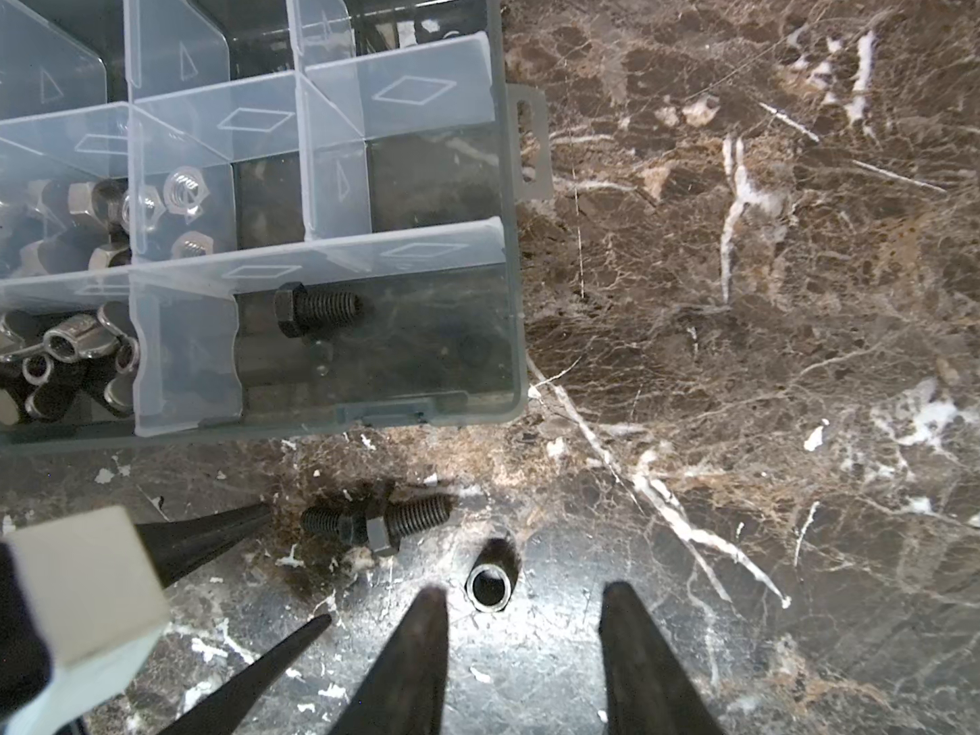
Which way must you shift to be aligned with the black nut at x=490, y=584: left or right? left
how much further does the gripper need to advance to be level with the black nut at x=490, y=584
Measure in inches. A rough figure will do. 3
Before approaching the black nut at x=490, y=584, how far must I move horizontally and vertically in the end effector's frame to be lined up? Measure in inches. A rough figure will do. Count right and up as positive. -1, -4
